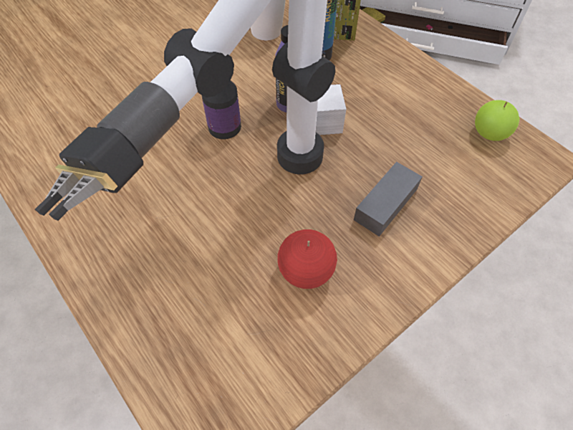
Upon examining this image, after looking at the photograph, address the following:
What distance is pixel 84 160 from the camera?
0.431 metres

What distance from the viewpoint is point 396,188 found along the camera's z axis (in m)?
0.673

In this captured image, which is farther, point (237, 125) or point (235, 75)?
point (235, 75)

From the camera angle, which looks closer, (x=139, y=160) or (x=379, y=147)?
(x=139, y=160)

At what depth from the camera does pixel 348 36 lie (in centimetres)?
89.5

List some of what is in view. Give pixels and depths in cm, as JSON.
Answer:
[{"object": "block", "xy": [387, 198], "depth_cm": 66.3}, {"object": "bottle", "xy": [223, 113], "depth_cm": 71.6}]

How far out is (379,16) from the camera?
1.884m

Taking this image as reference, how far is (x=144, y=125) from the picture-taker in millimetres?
470

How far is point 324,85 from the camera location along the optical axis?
0.597 m

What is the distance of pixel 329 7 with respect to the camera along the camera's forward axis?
76.4 cm

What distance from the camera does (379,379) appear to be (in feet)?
3.833

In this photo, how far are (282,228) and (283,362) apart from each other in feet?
0.627

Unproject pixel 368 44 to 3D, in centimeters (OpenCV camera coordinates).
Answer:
(15.8, -32.9, 89.6)

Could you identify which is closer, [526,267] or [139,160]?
[139,160]

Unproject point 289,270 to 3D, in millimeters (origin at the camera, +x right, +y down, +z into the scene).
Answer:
(3, 69, 581)

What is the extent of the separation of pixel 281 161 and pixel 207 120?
140mm

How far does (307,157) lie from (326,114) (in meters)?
0.084

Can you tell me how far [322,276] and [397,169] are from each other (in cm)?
21.8
